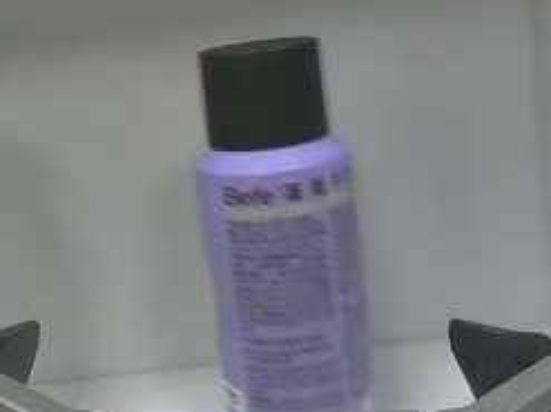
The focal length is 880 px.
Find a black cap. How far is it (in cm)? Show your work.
Pixel: (262, 96)
Opposite edges: (205, 100), (321, 88)
Span in the image = √((321 - 205)² + (100 - 88)²) = 117 px
Physical span ≈ 3.1 cm
Distance from the camera = focal length · physical span / span in the image = 880 · 3.1 / 117 = 23.3 cm
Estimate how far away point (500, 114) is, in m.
0.305
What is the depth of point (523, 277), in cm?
31.3
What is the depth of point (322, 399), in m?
0.239
